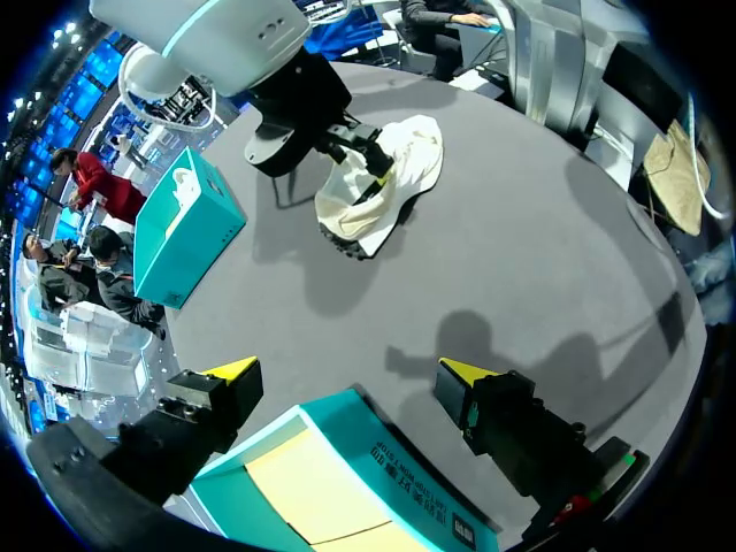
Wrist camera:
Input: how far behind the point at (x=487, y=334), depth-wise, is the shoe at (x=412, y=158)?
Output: 2 inches
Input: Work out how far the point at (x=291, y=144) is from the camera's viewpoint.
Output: 7 inches
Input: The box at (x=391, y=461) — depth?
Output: 8 inches
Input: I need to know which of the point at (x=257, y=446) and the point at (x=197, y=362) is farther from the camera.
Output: The point at (x=197, y=362)
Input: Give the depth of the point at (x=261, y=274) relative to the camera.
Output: 17 inches
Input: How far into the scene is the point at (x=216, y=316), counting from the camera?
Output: 17 inches
